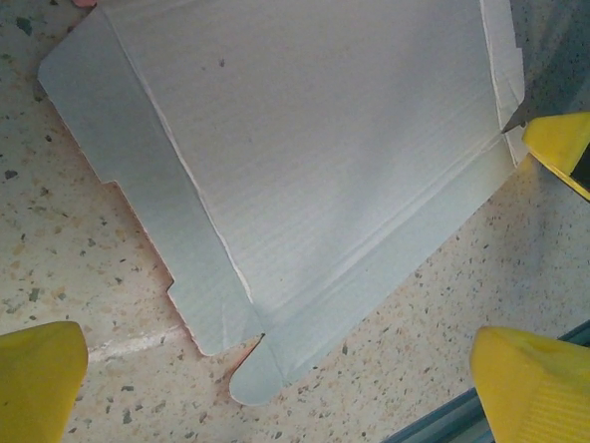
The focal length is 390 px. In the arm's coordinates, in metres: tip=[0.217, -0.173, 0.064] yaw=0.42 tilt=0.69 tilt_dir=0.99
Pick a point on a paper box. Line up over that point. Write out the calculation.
Paper box: pixel (294, 121)
Going straight down, the gripper lands at: (190, 284)
Gap right in the picture ≈ 0.045 m
Gap up in the picture ≈ 0.059 m
Picture right, in the arm's axes = (cos(yaw), sin(yaw)) = (cos(0.42), sin(0.42)) = (0.913, 0.408)
Picture up, in the arm's axes = (-sin(yaw), cos(yaw)) = (-0.408, 0.913)
Move = gap right × picture right + gap up × picture up = 0.045 × (0.913, 0.408) + 0.059 × (-0.408, 0.913) = (0.017, 0.072) m
Goal = tip + move = (0.217, -0.173) + (0.017, 0.072) = (0.234, -0.101) m
Length of the move = √(0.017² + 0.072²) = 0.074 m
Already lined up (within 0.02 m)? 0.074 ≥ 0.02, so no
